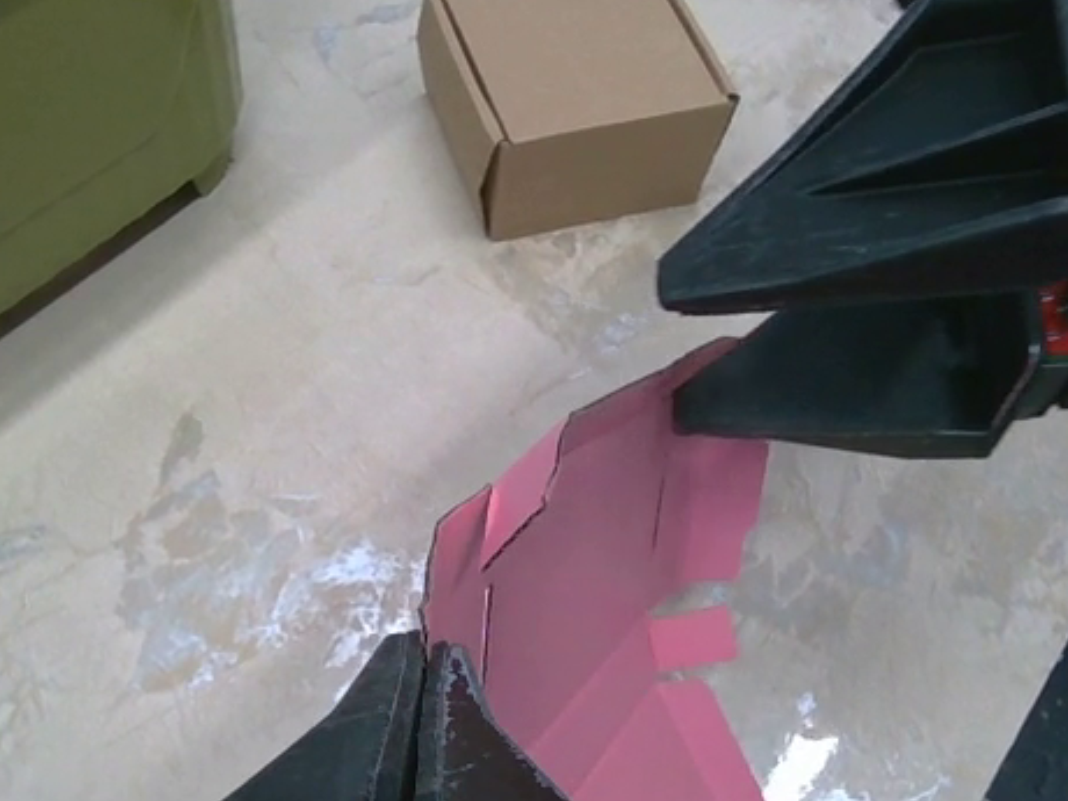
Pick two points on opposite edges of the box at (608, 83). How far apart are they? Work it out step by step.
Physical size ≈ 12.9 cm
Edges: (438, 118), (718, 62)
Size in pixels = √((718 - 438)² + (118 - 62)²) = 286 px
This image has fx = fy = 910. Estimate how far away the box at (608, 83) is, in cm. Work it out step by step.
Depth = focal length · physical size / size in pixels = 910 · 12.9 / 286 = 41.0 cm
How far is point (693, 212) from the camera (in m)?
0.442
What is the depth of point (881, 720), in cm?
34.6
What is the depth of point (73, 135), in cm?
32.8
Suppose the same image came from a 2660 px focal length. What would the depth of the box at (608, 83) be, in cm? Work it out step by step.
Depth = focal length · physical size / size in pixels = 2660 · 12.9 / 286 = 120.0 cm
